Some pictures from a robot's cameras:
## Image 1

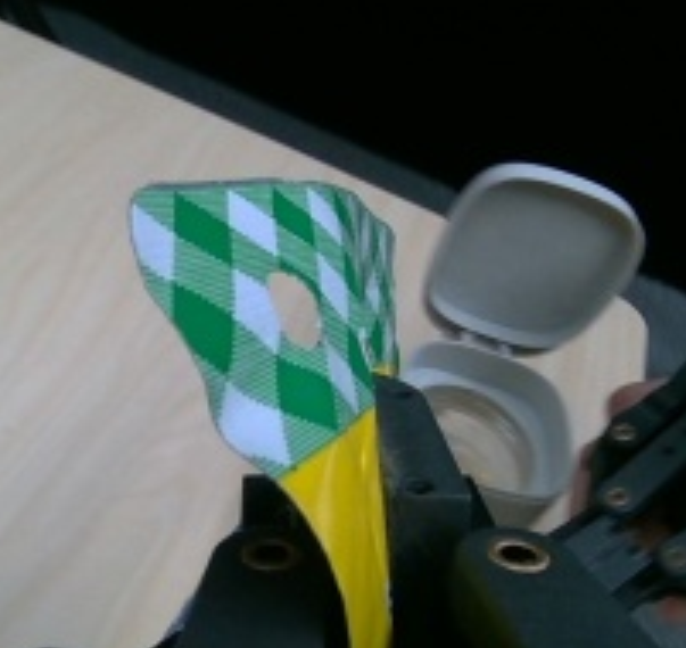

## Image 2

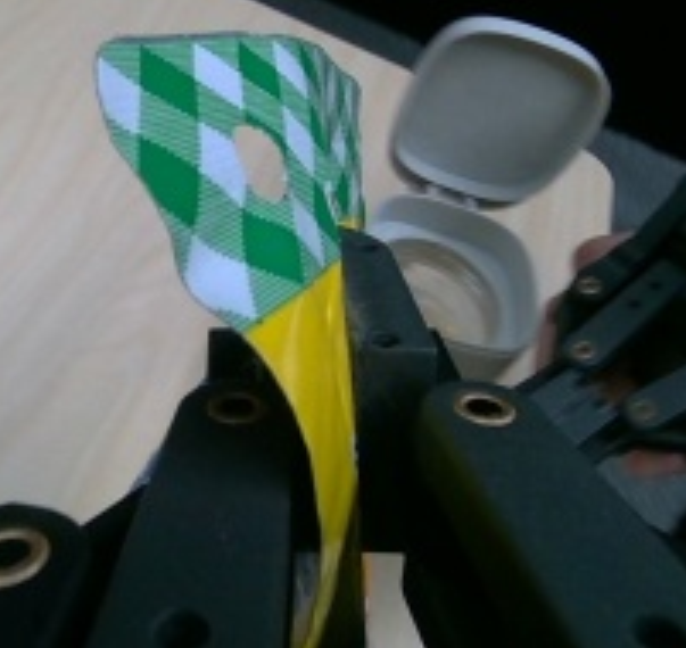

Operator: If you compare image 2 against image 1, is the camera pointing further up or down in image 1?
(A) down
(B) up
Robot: B
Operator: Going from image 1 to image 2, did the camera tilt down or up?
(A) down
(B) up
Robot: A
